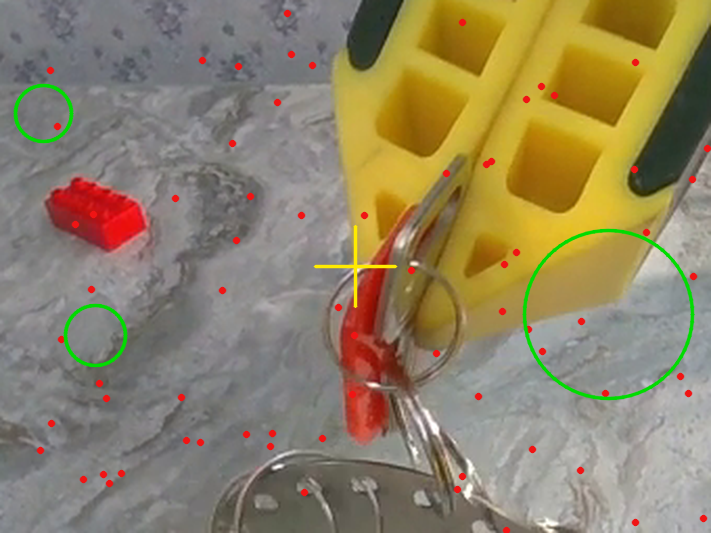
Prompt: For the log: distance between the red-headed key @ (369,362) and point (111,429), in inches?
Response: approx 11.9 in

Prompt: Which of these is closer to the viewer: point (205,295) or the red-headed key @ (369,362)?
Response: The red-headed key @ (369,362).

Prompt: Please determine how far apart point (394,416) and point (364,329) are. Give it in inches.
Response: approx 0.7 in

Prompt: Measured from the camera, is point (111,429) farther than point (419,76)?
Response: yep

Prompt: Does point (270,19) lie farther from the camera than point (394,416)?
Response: yep

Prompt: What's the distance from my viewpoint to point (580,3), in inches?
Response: About 4.4 in.

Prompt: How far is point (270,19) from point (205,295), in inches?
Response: About 14.4 in.

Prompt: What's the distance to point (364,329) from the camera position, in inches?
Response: Around 4.4 in.

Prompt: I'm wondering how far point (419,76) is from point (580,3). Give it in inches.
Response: Looks like 0.9 in.

